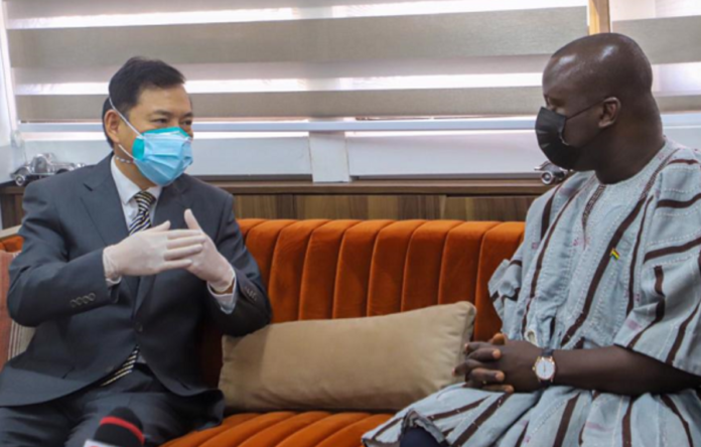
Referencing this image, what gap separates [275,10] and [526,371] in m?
2.04

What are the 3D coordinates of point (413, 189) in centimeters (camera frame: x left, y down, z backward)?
(-22, -12, -359)

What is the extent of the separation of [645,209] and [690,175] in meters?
0.12

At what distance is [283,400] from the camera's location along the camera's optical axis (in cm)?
295

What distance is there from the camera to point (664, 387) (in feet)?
7.18

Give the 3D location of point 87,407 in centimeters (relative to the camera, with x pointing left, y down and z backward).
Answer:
(71, 49, -279)

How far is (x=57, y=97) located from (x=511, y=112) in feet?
6.09

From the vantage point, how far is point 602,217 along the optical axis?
2338mm

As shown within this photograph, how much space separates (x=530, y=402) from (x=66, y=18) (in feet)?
8.87

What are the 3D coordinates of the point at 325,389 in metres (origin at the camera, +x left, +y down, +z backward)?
(0.07, 0.46, -2.90)

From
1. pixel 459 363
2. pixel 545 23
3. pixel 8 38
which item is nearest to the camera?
pixel 459 363

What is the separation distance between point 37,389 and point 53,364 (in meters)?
0.08

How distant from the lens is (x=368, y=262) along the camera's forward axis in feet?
10.3

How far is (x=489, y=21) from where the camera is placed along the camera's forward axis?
3.51m

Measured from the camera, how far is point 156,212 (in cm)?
299

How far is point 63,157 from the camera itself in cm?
423

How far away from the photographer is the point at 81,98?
164 inches

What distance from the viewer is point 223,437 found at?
108 inches

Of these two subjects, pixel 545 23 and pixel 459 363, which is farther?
pixel 545 23

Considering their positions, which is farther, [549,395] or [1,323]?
[1,323]

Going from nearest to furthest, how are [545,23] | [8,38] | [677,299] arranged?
[677,299] → [545,23] → [8,38]

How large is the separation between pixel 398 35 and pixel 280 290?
104cm

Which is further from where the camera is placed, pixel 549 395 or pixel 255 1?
pixel 255 1
